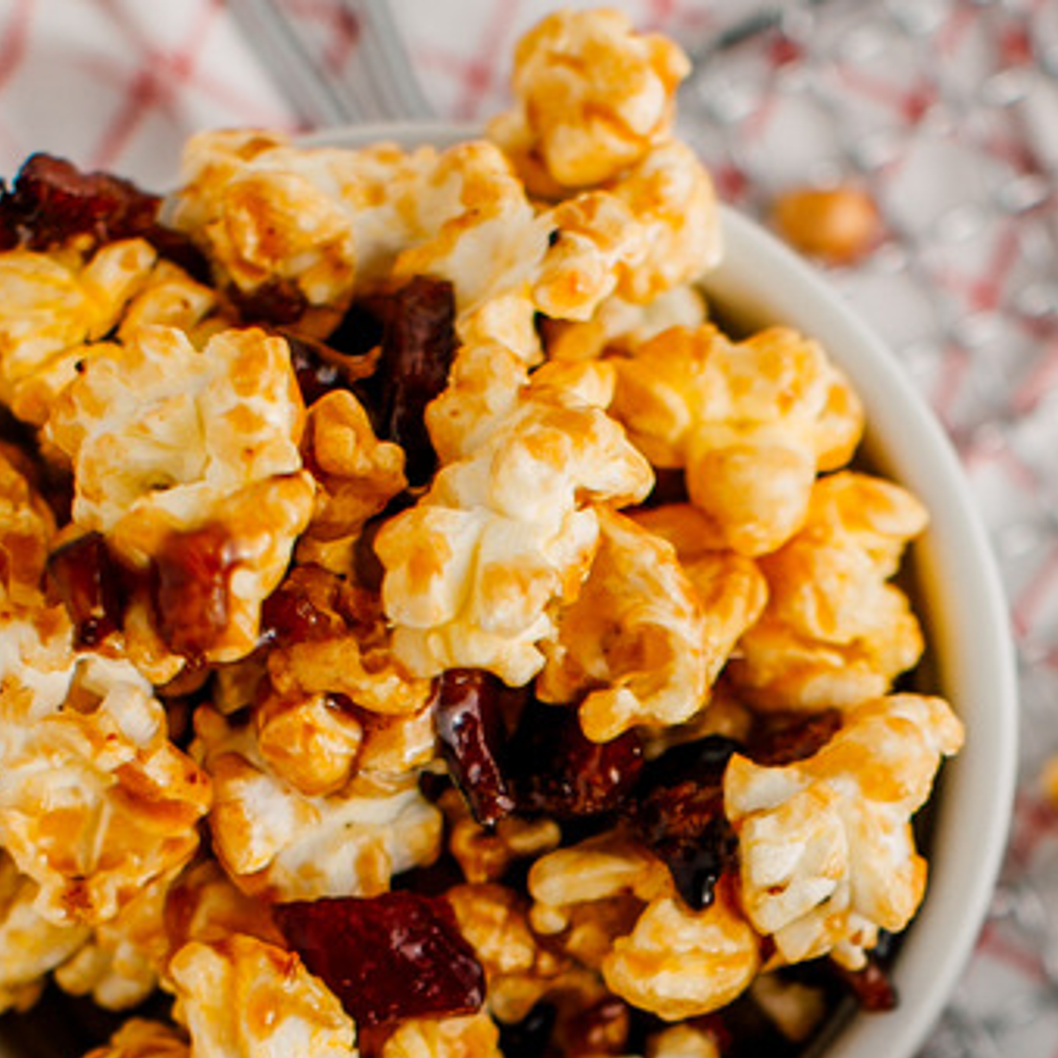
Input: How long is the scattered popcorn piece near column 504, row 516 from one end to the other? Measure in cm.
Output: 2.6 centimeters.
Input: What is the longest measurement of the popcorn piece near column 191, row 475? Measure in cm.
Output: 2.7 centimeters.
Input: From the popcorn piece near column 191, row 475, how far is the scattered popcorn piece near column 504, row 516? Measure in cm.
Output: 2.7 centimeters.
